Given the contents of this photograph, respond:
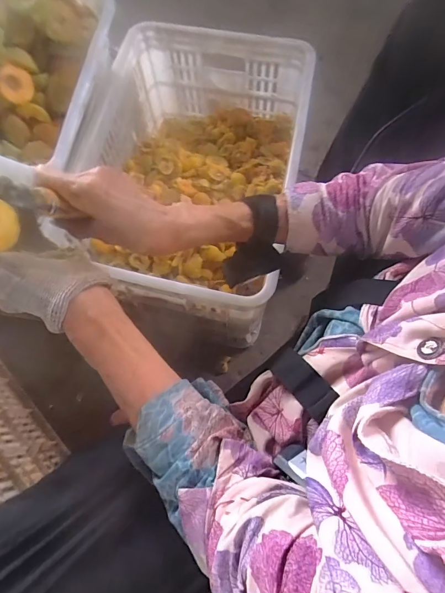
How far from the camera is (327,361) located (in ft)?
1.082

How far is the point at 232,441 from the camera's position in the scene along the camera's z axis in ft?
1.050

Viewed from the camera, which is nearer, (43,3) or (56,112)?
(43,3)

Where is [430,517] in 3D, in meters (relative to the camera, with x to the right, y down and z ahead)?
(0.100, 0.106, 0.173)

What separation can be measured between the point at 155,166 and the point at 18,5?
11.67 inches

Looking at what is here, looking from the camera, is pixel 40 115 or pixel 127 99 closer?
pixel 40 115

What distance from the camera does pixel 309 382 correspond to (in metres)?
0.329

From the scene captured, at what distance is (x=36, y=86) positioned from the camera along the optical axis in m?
0.526

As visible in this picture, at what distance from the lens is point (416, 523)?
176 millimetres

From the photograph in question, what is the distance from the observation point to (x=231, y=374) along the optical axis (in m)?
0.723

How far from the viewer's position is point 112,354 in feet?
1.001

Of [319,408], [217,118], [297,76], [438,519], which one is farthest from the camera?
[217,118]

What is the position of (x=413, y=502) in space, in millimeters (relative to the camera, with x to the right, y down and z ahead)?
(98, 105, 183)

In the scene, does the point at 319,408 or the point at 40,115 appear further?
the point at 40,115

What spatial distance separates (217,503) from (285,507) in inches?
2.40

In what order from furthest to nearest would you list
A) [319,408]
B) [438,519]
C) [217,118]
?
1. [217,118]
2. [319,408]
3. [438,519]

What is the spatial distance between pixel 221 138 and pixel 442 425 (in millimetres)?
690

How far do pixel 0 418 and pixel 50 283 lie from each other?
444 millimetres

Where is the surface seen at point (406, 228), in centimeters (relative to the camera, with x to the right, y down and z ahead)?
(16.9, -6.3, 32.9)

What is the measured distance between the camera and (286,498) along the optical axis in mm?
257

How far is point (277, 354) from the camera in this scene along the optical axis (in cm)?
37.7

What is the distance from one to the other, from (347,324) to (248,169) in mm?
437

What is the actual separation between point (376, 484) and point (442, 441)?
46 millimetres
